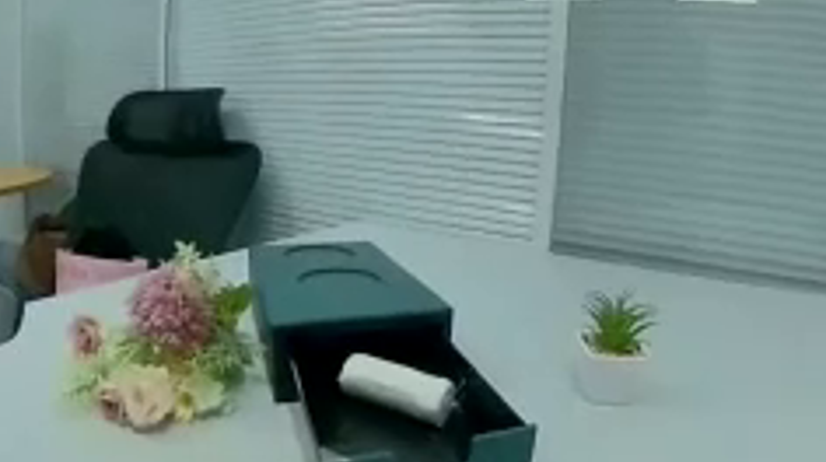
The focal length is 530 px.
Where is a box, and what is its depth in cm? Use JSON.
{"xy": [327, 299], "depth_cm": 45.4}
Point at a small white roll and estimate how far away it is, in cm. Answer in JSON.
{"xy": [397, 386], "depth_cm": 37.6}
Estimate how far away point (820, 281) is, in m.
0.720
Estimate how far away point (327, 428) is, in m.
0.368
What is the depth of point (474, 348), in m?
0.525
